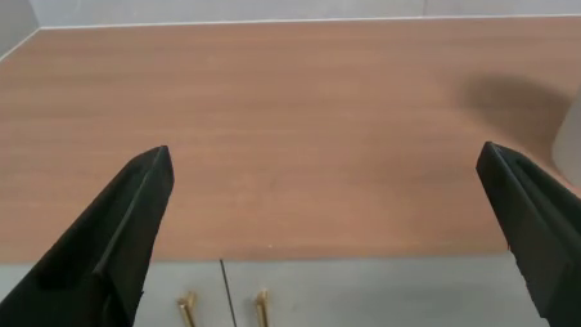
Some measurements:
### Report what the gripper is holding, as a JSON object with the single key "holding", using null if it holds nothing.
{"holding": null}

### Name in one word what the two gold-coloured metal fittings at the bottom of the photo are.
handles

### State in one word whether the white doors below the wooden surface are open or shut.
shut

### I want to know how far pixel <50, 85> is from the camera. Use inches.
Approx. 26.5 inches.

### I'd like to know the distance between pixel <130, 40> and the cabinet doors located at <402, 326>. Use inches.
Approx. 28.2 inches.

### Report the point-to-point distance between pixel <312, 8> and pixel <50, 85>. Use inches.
Approx. 20.7 inches.

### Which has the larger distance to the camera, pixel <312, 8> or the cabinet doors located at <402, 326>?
Pixel <312, 8>.

